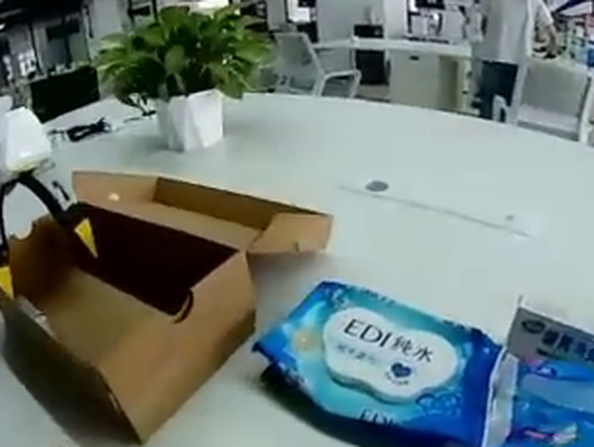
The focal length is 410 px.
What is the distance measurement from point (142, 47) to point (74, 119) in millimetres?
972

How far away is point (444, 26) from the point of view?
495.7cm

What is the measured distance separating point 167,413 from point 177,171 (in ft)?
1.862

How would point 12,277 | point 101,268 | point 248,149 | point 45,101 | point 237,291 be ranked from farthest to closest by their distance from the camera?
point 45,101 → point 248,149 → point 101,268 → point 12,277 → point 237,291

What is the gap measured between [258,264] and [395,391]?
247 millimetres

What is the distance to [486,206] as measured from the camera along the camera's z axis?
1.881 feet

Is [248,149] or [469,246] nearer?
[469,246]

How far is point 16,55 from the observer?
5135mm

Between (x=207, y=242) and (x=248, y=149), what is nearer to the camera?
(x=207, y=242)

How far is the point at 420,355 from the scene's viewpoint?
290mm

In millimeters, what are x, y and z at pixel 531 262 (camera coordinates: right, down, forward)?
(289, 37, 444)

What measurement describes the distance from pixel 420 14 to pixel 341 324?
6.249 metres

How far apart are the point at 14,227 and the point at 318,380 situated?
667 millimetres

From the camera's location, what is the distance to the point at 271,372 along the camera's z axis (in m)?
0.329

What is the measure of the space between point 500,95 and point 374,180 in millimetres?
2299

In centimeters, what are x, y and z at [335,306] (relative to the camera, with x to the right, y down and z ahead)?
(3.4, 7.1, 34.6)

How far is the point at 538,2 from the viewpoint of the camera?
2.109 metres

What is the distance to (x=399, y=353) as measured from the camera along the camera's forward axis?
0.965 feet

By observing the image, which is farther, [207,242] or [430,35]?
[430,35]

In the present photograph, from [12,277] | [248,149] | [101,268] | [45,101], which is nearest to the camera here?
[12,277]

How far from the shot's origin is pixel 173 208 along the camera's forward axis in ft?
1.896

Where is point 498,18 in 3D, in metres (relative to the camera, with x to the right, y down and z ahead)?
(1.309, -1.392, 2.203)

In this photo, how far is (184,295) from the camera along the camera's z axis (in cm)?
39.9
